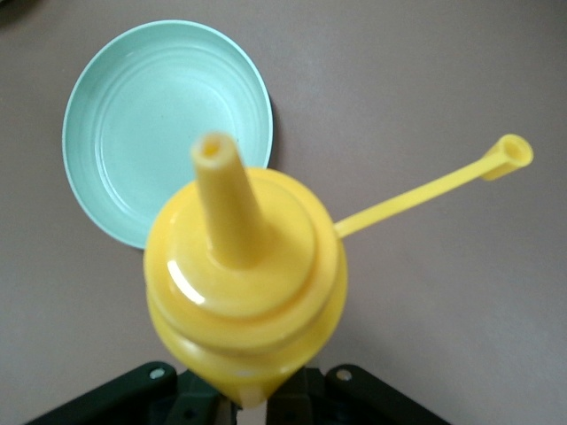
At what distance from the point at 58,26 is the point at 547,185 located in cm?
47.2

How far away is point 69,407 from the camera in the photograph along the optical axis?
0.095 meters

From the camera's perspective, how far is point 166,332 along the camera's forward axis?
0.239 feet

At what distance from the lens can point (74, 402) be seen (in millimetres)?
97

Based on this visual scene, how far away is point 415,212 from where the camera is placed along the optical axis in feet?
0.909

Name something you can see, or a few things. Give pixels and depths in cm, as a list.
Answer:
- yellow squeeze bottle (244, 283): 6.4 cm

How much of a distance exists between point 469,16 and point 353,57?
0.095 metres

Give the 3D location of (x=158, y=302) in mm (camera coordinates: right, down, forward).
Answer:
(-25, 17, 67)

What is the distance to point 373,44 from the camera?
285 millimetres

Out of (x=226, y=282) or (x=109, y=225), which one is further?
(x=109, y=225)

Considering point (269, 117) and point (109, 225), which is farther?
point (109, 225)

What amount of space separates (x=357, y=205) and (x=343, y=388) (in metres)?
0.198

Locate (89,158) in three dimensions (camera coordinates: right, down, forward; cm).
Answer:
(-18.5, -5.2, 32.0)

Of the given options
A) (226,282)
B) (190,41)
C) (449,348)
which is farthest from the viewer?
(190,41)

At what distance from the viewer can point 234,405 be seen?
12.4cm

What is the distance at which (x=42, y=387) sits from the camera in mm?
344

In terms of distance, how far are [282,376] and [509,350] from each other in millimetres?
262

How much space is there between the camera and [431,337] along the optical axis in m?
0.273
